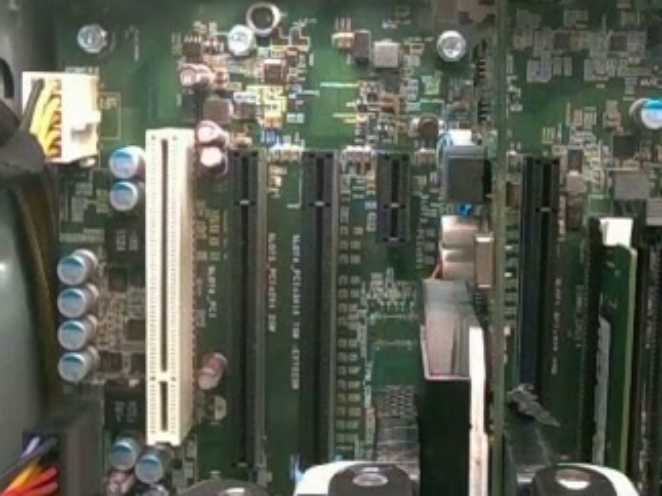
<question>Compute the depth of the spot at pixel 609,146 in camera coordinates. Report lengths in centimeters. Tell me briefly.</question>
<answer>Maybe 21.9 centimetres.</answer>
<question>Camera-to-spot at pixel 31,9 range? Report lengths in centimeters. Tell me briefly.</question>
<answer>Somewhere near 22.5 centimetres.</answer>
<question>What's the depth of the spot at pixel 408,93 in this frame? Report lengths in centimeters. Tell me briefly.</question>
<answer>Approximately 22.2 centimetres.</answer>
